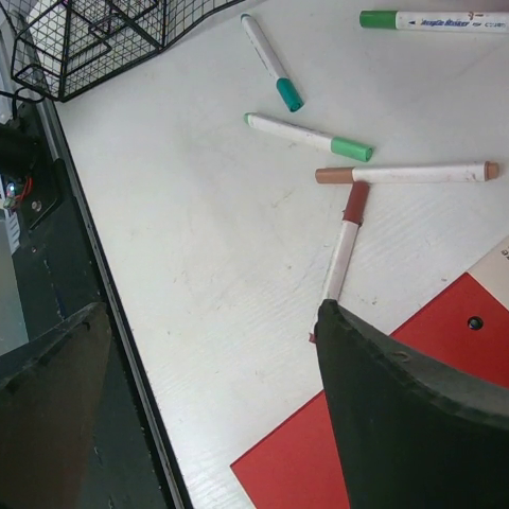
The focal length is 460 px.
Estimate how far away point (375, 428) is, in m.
0.094
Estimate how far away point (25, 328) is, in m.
0.548
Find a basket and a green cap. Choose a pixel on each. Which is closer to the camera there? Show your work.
Basket: at (85, 39), depth ≈ 58.8 cm
Green cap: at (385, 20), depth ≈ 34.5 cm
Comparison: 34.5 < 58.8
Answer: green cap
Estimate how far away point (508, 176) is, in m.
0.286
